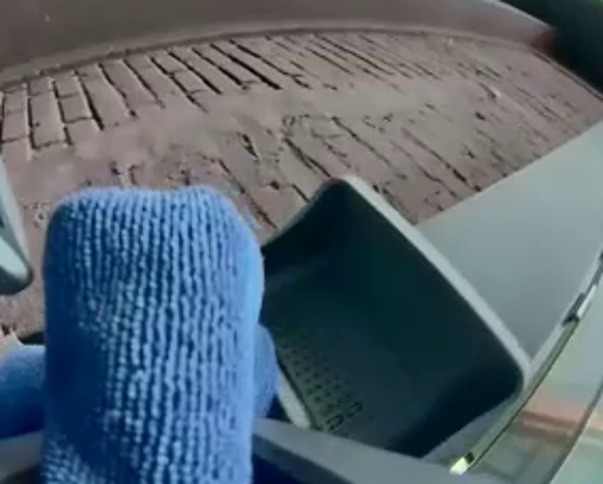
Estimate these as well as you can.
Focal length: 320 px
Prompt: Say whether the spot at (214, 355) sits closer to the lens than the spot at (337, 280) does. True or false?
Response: True

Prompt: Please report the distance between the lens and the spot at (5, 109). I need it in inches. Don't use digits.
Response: Eighteen inches

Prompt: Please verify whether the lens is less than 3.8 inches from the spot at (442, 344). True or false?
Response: False

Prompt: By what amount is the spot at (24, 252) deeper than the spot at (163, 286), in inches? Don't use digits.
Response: Two inches

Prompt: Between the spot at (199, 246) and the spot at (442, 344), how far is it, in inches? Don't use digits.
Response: Five inches

